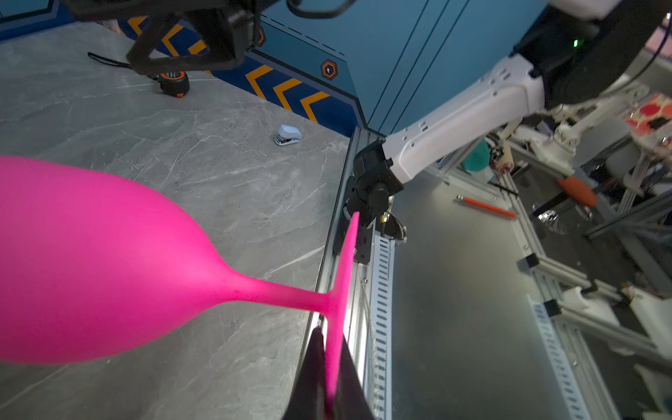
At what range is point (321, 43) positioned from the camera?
57.5cm

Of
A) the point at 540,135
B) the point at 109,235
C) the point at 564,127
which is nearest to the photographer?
the point at 109,235

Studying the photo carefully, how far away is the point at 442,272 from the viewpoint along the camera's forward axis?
18.90 inches

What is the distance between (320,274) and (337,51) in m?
0.50

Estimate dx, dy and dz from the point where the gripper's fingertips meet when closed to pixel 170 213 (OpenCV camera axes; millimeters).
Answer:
(-68, -48, 9)

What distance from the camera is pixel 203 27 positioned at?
0.20 meters

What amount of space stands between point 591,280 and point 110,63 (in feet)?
4.12

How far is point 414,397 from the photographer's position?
33.1cm

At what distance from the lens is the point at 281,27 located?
571 mm

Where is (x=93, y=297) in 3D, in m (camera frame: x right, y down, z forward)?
(-0.081, 0.030, 0.081)

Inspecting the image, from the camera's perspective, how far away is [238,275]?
0.349 feet

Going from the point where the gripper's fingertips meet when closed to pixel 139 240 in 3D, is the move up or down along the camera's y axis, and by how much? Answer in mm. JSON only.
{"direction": "up", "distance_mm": 39}

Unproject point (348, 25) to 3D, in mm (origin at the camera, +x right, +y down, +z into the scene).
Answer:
(48, -386, 539)

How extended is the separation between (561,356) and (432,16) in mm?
688

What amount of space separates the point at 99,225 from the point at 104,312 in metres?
0.03

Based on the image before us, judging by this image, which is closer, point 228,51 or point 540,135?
point 228,51

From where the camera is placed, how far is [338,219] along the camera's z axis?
18.57 inches

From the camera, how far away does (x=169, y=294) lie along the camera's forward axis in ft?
0.30

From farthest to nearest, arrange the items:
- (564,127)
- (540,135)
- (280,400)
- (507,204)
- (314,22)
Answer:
(540,135) > (564,127) > (507,204) > (314,22) > (280,400)

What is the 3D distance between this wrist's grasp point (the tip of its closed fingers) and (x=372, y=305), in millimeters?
322

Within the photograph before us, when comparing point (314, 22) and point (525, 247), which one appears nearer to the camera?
point (314, 22)

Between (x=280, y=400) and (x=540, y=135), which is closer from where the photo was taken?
(x=280, y=400)

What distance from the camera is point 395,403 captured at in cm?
31.9

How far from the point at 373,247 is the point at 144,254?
409mm

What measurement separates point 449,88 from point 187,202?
62.2 centimetres

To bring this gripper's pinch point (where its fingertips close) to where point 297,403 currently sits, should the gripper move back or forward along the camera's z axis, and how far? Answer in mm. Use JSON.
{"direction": "back", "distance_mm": 34}

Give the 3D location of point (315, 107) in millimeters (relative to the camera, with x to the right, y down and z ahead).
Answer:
(-36, -267, 684)
